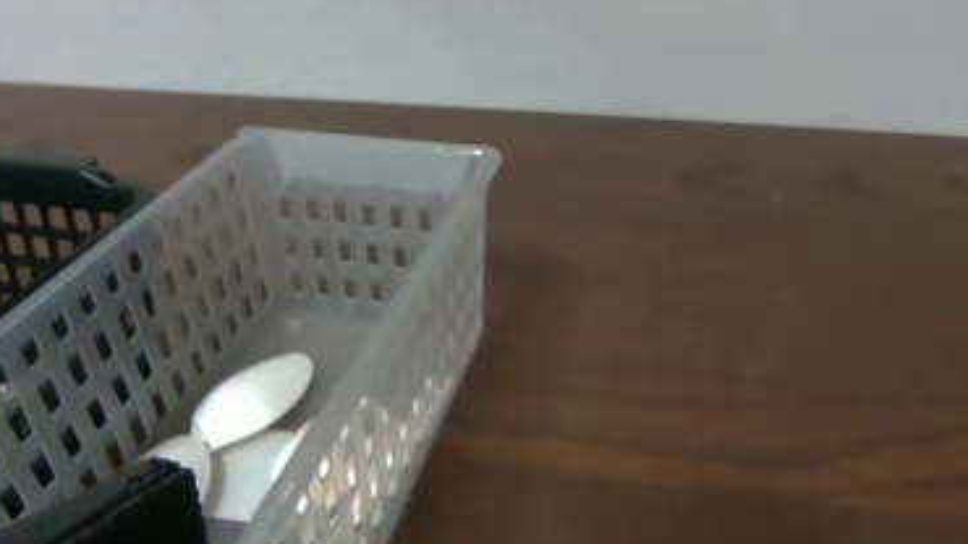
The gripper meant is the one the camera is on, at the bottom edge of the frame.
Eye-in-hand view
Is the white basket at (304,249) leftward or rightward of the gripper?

Left.

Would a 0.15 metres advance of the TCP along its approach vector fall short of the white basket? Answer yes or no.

Yes.

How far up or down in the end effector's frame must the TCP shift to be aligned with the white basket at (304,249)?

Down by 0.101 metres.

